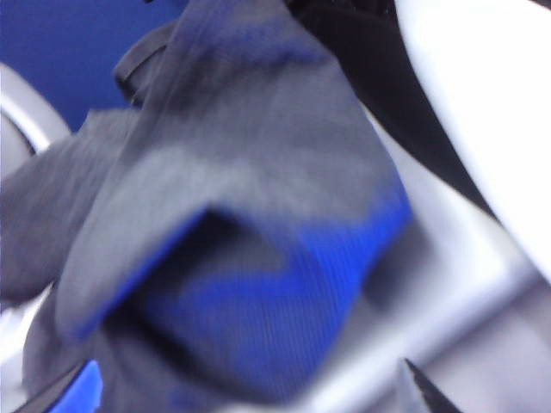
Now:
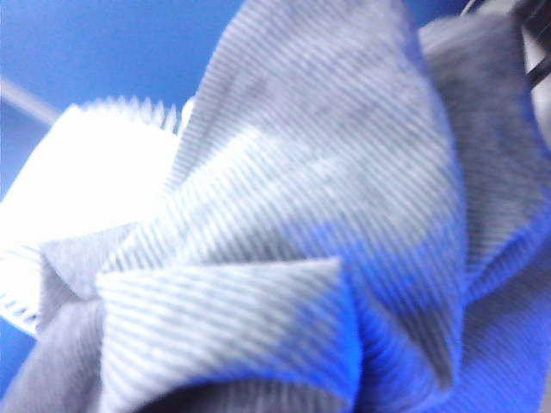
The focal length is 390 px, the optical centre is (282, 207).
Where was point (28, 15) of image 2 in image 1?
out of view
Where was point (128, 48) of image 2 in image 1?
out of view
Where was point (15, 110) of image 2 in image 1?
out of view
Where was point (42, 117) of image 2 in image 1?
out of view
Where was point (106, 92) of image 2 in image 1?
out of view
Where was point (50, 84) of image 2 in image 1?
out of view
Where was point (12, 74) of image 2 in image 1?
out of view
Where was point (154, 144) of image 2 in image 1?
out of view
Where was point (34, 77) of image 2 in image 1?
out of view
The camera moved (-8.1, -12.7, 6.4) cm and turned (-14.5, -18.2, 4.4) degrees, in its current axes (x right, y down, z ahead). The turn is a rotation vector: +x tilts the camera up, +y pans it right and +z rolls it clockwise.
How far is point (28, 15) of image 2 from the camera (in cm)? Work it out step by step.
Match in image 1: out of view, so can't triangulate
Estimated depth ≈ 41.0 cm
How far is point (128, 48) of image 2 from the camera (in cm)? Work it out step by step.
Match in image 1: out of view, so can't triangulate
Estimated depth ≈ 43.4 cm
